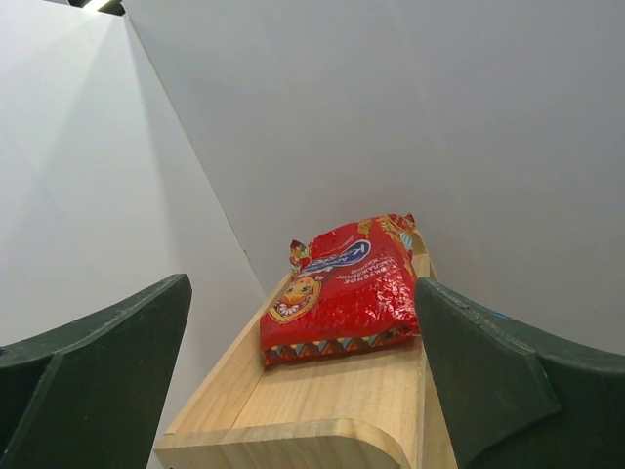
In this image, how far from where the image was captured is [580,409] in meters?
0.06

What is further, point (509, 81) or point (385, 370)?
point (509, 81)

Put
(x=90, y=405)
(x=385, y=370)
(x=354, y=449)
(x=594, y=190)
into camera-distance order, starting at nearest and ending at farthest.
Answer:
(x=90, y=405)
(x=354, y=449)
(x=385, y=370)
(x=594, y=190)

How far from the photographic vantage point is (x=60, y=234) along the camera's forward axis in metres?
0.41

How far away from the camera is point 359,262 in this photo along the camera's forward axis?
45.5 centimetres

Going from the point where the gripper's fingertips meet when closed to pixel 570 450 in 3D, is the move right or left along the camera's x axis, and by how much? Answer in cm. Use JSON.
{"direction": "right", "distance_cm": 4.8}

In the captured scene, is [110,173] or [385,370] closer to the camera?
[385,370]

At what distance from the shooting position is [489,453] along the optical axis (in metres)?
0.09

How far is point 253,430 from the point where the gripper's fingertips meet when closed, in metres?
0.18

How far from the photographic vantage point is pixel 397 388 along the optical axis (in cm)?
32.9

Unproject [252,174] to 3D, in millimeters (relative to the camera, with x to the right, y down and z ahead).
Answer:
(-89, -109, 656)

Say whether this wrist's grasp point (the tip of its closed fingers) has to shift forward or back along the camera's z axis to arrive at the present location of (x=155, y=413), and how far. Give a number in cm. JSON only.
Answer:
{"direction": "back", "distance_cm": 3.2}

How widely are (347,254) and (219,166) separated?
307mm

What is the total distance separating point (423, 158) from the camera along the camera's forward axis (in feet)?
1.91

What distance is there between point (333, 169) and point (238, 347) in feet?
1.08

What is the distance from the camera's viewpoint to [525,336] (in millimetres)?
87

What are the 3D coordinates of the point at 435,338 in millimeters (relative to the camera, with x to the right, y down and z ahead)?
(43, 33, 126)

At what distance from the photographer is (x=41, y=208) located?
403 mm

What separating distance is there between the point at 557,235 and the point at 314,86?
0.43 metres

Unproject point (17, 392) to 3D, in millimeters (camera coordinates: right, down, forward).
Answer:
(-46, 25, 61)

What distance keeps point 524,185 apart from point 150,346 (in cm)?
58.8

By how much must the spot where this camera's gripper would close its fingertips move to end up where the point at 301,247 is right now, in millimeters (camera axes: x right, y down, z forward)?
(-4, -4, 424)

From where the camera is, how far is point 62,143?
1.460ft

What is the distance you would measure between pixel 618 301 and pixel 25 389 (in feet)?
2.43

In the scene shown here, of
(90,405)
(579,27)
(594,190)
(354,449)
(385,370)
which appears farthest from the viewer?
(594,190)

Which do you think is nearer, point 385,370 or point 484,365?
point 484,365

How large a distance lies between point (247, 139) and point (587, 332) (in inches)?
24.98
